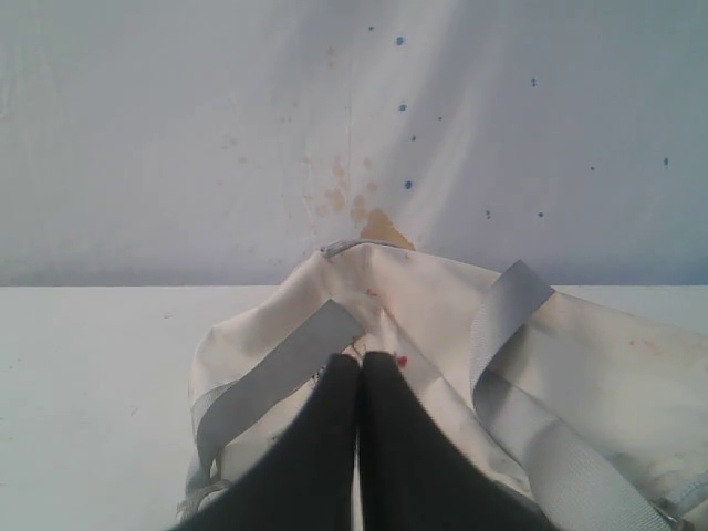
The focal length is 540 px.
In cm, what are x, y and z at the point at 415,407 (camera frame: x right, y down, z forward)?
(1.1, 2.8, 9.2)

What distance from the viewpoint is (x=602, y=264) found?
2.609 ft

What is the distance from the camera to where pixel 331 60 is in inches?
28.10

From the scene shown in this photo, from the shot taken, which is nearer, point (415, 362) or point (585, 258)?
point (415, 362)

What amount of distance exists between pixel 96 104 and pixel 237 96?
0.191 m

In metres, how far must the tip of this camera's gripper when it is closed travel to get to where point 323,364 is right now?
0.342

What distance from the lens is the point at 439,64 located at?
0.708 m

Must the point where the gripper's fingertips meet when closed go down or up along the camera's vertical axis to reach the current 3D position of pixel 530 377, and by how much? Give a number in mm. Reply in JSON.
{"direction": "down", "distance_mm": 65}

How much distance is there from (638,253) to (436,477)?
2.689 feet

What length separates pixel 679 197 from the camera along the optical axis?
758 mm

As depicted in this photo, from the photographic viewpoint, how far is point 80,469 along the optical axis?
1.432 ft

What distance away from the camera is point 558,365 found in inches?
15.68

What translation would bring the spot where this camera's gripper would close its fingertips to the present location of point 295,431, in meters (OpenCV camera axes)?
(-0.010, -0.003, -0.037)

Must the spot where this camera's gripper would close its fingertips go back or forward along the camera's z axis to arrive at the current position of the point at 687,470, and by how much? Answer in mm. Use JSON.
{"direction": "forward", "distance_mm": 149}

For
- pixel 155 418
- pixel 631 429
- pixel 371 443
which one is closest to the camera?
pixel 371 443

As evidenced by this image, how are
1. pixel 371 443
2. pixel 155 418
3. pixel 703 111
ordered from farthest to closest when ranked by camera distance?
pixel 703 111
pixel 155 418
pixel 371 443

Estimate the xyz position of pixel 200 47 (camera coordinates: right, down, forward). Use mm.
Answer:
(-196, -251, 710)

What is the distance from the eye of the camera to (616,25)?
68.2 centimetres

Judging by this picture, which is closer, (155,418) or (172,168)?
(155,418)

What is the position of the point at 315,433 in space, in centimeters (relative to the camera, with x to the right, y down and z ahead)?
(-0.6, 2.9, 8.2)

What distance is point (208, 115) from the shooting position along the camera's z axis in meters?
0.746

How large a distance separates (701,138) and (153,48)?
73.1 centimetres

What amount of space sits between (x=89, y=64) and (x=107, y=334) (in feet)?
1.155

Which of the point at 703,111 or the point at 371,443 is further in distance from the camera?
the point at 703,111

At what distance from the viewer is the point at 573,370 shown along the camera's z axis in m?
0.401

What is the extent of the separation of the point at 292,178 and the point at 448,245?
246 mm

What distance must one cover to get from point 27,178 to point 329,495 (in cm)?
86.6
